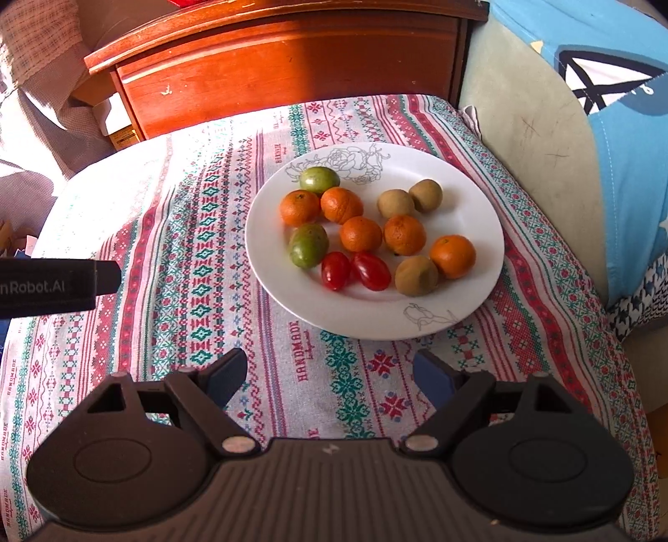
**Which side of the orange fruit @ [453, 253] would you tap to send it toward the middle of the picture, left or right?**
right

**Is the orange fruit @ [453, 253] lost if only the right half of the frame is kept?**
no

